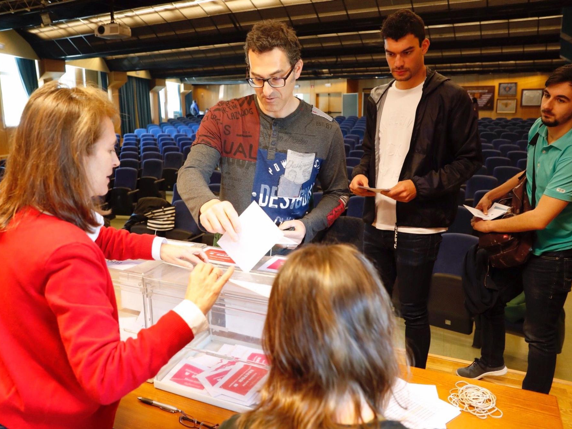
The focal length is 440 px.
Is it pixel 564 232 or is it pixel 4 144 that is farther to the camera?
pixel 4 144

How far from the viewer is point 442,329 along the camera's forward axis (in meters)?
3.34

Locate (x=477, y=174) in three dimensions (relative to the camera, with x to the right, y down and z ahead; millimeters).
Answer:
(2759, -579, 6228)

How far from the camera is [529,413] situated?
1.24 m

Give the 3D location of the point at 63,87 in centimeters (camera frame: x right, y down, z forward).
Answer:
(-49, -28, 99)

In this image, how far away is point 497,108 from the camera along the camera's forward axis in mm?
22415

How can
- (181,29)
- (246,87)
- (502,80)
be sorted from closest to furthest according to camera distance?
(181,29) → (502,80) → (246,87)

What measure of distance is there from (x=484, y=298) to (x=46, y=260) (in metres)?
2.24

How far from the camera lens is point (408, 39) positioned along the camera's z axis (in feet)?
6.12

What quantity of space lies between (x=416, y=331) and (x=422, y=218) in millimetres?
538

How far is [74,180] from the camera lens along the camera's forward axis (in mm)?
949

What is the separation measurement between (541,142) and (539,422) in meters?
1.46

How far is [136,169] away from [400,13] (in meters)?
6.32

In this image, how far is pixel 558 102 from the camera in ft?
6.56

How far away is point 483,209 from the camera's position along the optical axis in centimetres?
243

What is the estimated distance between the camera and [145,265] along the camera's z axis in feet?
4.85

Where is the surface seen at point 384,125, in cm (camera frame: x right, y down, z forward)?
(47, -43, 208)

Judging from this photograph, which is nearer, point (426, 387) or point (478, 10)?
point (426, 387)

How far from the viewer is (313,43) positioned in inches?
565

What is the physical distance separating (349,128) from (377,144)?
556 inches

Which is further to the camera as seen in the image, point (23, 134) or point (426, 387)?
point (426, 387)

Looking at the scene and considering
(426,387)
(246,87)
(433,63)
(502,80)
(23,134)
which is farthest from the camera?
(246,87)

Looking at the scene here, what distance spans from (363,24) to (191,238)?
24.1ft
